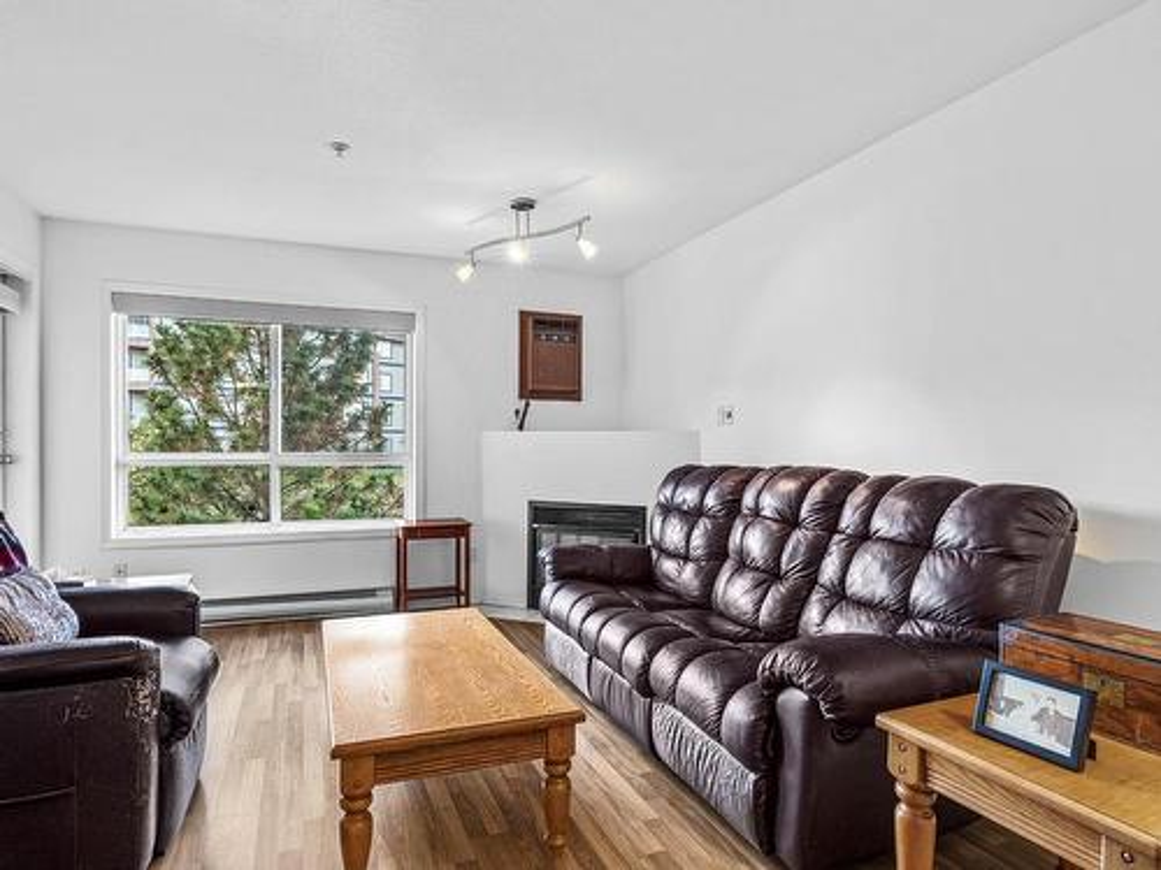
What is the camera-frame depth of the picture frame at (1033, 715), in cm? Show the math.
Opposite edges: (977, 698), (1091, 733)
True size across the line of sight ≈ 24.1 cm
Apparent size = √((1091 - 977)² + (733 - 698)²) = 119 px
Focal length ≈ 710 px
Depth = focal length · true size / apparent size = 710 · 24.1 / 119 = 143.8 cm
